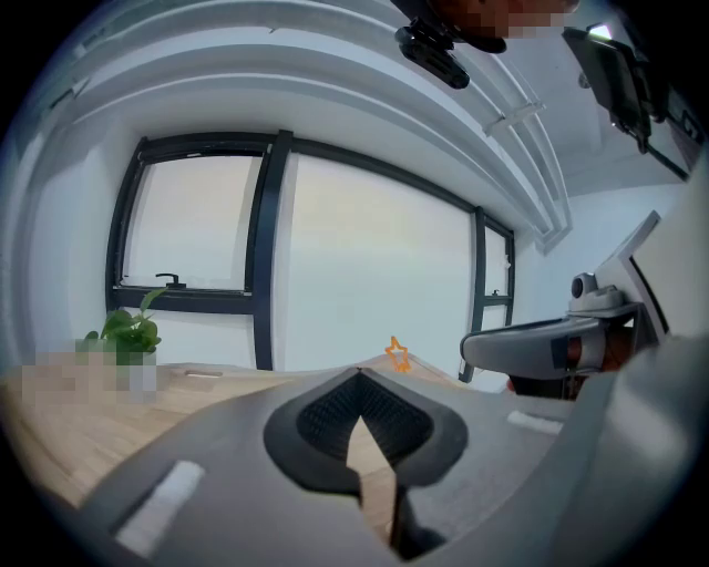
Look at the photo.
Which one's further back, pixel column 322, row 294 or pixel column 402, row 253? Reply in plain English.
That would be pixel column 402, row 253.

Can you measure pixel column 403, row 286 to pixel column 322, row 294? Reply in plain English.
I'd say 49.9 cm.

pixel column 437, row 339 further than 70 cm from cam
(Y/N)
Y

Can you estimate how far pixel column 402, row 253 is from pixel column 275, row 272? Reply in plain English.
Around 73.3 cm, point to point.

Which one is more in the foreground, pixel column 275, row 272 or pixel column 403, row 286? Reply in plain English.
pixel column 275, row 272

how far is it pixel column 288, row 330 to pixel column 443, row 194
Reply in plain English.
Somewhere around 137.2 cm.

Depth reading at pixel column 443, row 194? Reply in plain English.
Its depth is about 108.0 cm.

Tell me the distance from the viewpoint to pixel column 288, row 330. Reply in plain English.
Close to 78.5 cm.

